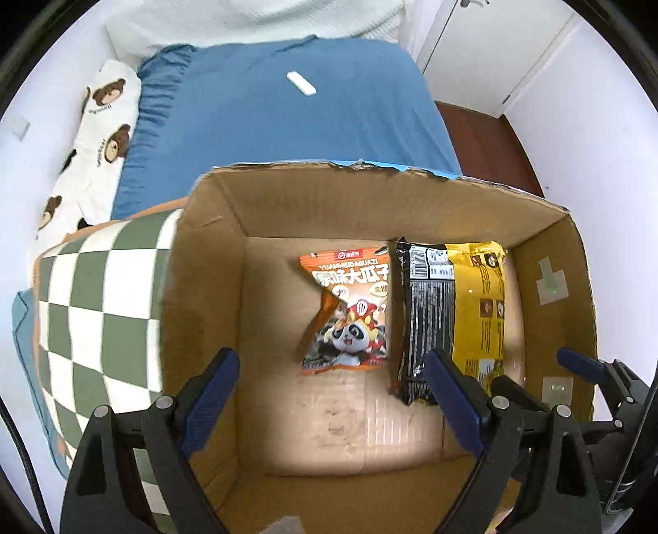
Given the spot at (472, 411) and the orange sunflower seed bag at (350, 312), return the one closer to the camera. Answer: spot at (472, 411)
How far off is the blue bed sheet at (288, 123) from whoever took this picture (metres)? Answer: 0.683
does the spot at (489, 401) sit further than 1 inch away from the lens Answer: Yes
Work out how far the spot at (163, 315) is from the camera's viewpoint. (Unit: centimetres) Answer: 11.7
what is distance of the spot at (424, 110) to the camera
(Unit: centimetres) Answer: 73.6
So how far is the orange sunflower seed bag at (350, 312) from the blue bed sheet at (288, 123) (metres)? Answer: 0.727
